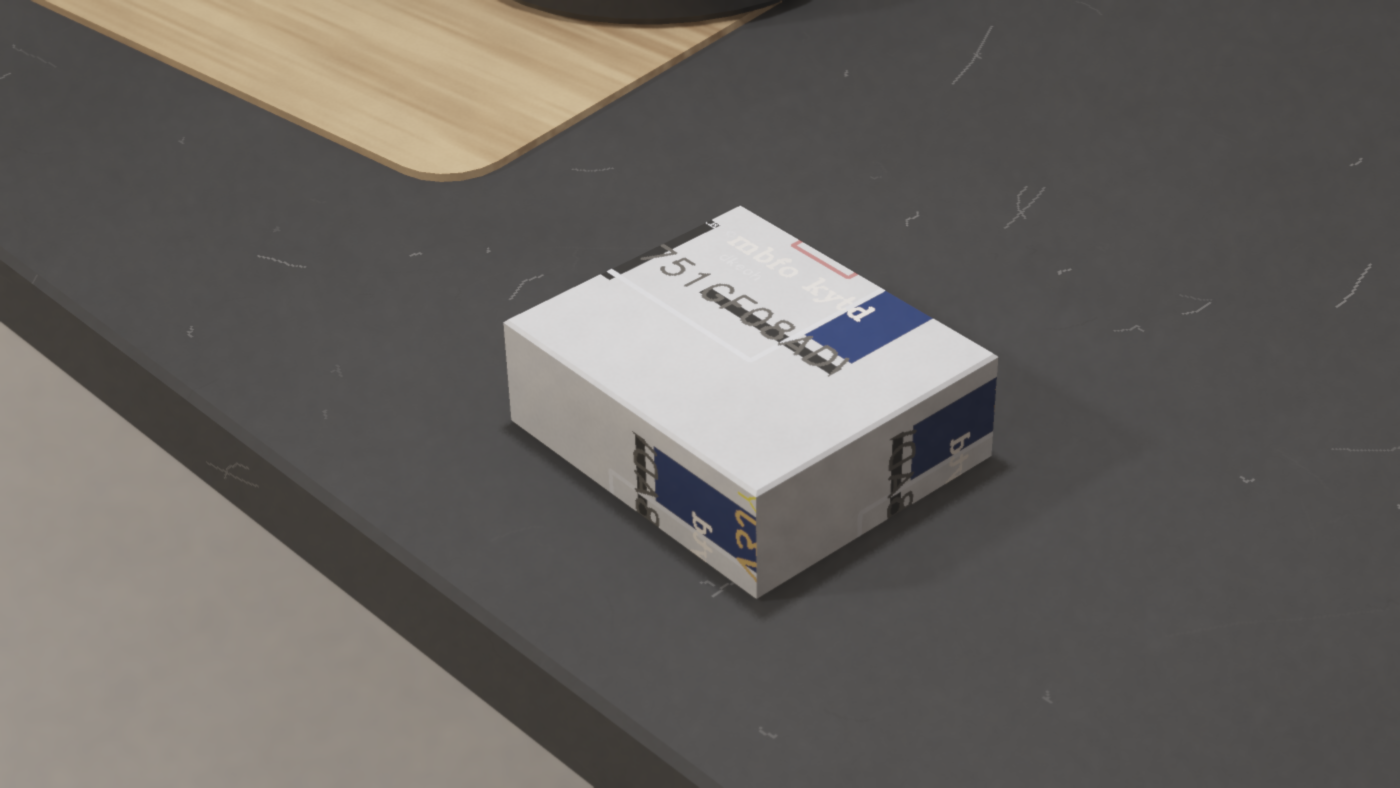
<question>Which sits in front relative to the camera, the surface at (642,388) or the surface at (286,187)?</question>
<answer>The surface at (642,388)</answer>
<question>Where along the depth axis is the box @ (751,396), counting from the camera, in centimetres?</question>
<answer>50.2 centimetres</answer>
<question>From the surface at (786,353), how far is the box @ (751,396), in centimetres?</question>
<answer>1.7 centimetres</answer>
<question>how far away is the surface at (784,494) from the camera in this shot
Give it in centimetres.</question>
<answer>48.3 centimetres</answer>
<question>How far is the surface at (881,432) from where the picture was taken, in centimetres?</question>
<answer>49.6 centimetres</answer>
